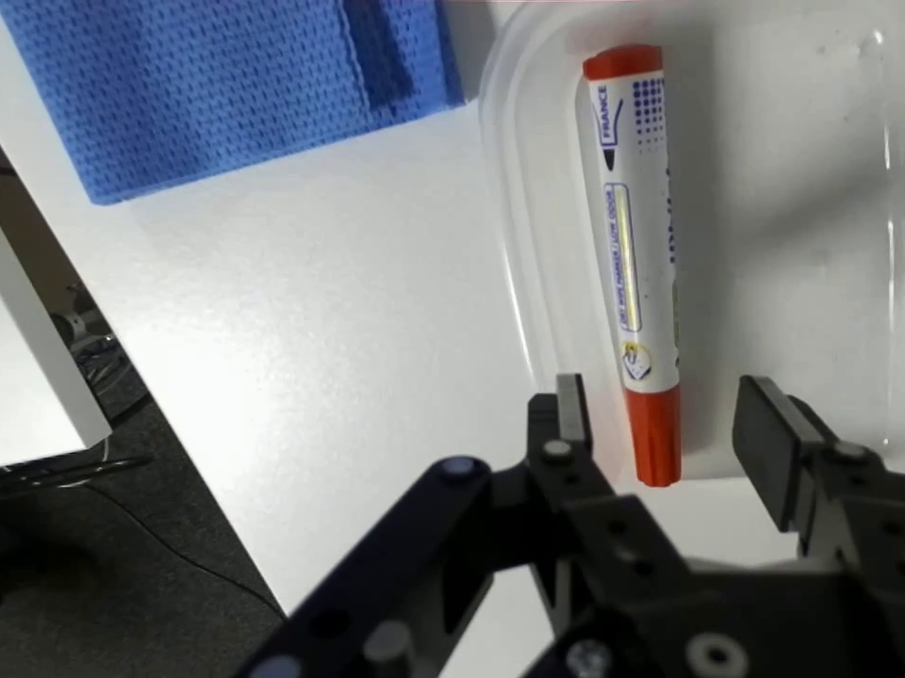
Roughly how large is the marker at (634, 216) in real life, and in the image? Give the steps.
Physical size ≈ 13.7 cm
Edges: (621, 46), (656, 486)
Apparent size = √((656 - 621)² + (486 - 46)²) = 441 px
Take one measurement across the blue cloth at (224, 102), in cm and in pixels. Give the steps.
Physical size ≈ 12.8 cm
Edges: (44, 102), (461, 102)
Apparent size = 461 - 44 = 417 px
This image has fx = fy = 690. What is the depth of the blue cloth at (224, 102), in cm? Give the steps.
Depth = focal length · physical size / apparent size = 690 · 12.8 / 417 = 21.2 cm
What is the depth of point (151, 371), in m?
0.265
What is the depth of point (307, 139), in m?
0.213
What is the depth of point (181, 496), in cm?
141.6
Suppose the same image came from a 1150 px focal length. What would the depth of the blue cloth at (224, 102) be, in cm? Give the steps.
Depth = focal length · physical size / apparent size = 1150 · 12.8 / 417 = 35.3 cm
